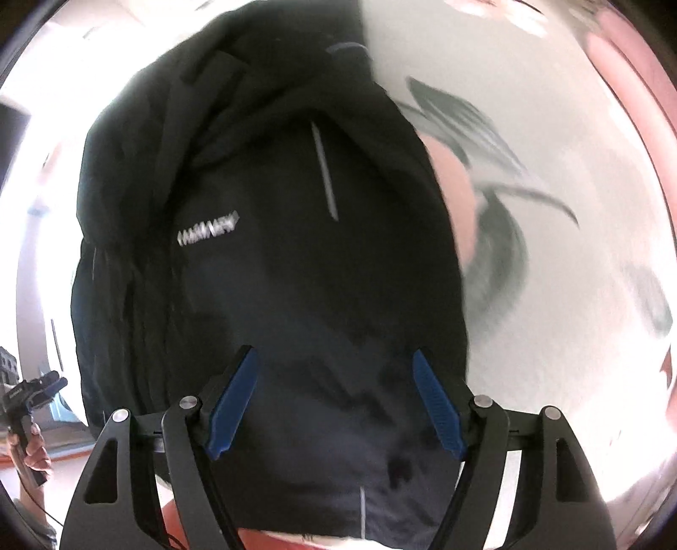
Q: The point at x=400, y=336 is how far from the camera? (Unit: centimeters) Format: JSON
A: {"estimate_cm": 13.9}
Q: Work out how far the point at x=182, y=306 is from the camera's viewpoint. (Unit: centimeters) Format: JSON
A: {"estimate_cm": 19.3}
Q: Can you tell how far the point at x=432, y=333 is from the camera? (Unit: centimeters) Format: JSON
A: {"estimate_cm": 13.6}
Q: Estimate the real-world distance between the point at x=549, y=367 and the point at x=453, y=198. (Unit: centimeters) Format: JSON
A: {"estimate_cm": 14.9}
